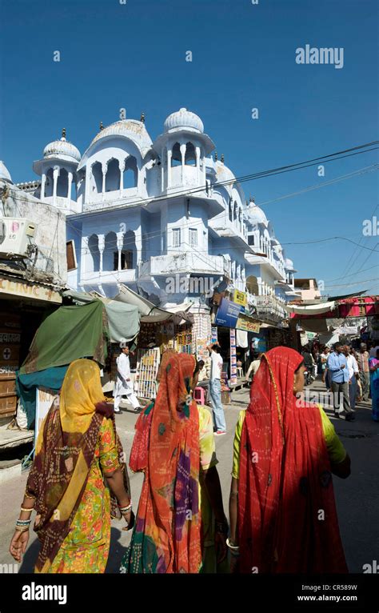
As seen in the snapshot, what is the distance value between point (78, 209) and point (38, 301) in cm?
1586

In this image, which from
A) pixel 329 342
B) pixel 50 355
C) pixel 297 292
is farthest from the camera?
pixel 297 292

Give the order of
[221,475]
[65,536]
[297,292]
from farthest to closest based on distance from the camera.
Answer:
[297,292], [221,475], [65,536]

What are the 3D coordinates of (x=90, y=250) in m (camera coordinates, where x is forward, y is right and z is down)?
(19.70, -5.31, -2.99)

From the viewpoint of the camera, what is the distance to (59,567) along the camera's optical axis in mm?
1960

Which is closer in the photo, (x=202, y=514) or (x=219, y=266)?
(x=202, y=514)

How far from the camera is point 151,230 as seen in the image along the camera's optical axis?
18922mm

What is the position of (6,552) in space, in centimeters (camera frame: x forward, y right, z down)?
(319, -159, 214)

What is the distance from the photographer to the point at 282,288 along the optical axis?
3616cm

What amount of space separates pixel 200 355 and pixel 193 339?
73cm

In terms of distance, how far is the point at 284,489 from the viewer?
1.86 m

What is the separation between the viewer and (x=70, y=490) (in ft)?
6.43

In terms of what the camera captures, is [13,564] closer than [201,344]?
Yes

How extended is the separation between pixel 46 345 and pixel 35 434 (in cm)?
139

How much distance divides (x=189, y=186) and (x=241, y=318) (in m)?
6.66

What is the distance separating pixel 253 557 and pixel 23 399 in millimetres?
4988

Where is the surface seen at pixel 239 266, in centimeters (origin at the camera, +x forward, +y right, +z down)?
(2348, 320, -254)

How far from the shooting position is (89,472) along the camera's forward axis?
79.3 inches

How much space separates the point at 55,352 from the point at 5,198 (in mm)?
2723

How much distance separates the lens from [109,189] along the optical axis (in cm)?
2031

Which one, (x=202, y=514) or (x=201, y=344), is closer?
(x=202, y=514)

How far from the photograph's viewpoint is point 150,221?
19.0m

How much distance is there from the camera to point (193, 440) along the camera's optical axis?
208 cm
